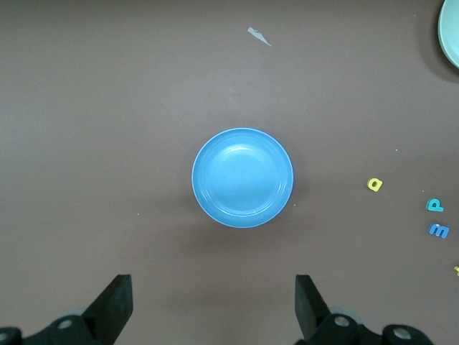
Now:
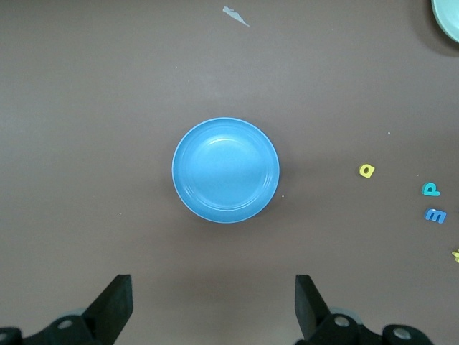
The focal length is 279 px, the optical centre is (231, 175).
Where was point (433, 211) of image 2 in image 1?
[437, 226]
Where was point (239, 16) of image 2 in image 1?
[263, 36]
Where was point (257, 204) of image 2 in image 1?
[270, 211]
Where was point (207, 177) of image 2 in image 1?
[224, 183]
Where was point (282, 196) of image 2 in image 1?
[294, 205]
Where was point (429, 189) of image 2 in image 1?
[434, 204]
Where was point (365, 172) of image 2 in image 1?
[373, 186]
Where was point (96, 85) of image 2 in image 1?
[125, 92]
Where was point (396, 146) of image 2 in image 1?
[403, 162]
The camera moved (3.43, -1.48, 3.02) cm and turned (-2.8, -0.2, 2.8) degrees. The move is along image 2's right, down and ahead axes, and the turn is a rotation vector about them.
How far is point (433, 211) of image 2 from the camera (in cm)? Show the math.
Match in image 1: (437, 226)
Lens distortion: small
Without the rotation = (437, 226) rotated by (2.8, 0.2, -2.8) degrees = (439, 202)
Disparity in y = 202 - 211 = -9 px, too small to triangulate
Depth ≈ 54.3 cm
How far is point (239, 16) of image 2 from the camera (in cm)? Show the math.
Match in image 1: (263, 36)
Lens distortion: small
Without the rotation = (263, 36) rotated by (2.8, 0.2, -2.8) degrees = (257, 17)
Disparity in x = 257 - 239 = 18 px
Pixels from centre = 257 - 231 = 26 px
Depth = (focal length * move right - pixels from centre * move ahead) / disparity = (279 * 3.43 - 26 * 3.02) / 18 = (956.97 - 78.52) / 18 = 878.45 / 18 = 48.8 cm
